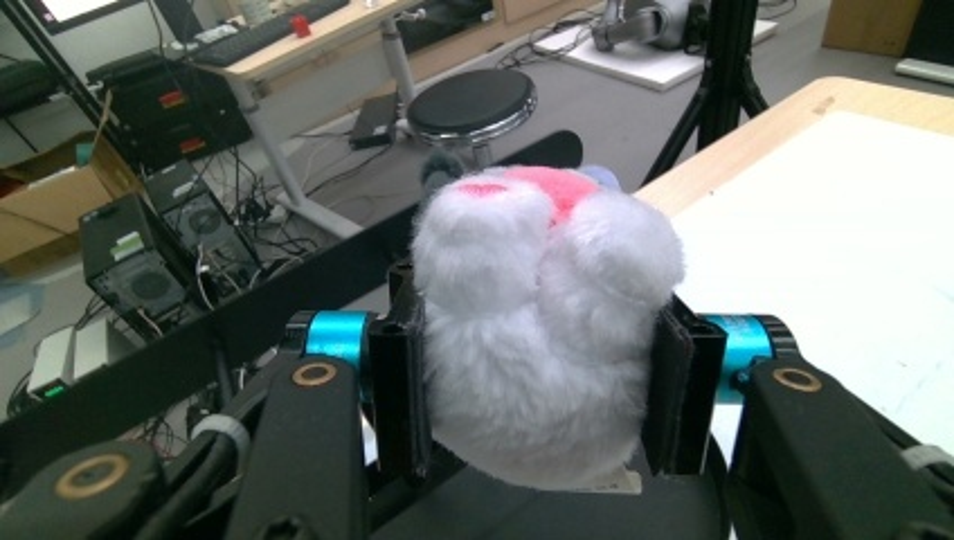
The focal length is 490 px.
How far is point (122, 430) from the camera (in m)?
0.158
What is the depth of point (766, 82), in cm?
186.0
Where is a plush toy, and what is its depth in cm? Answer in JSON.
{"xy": [547, 255], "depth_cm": 8.3}
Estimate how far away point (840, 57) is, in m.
1.874
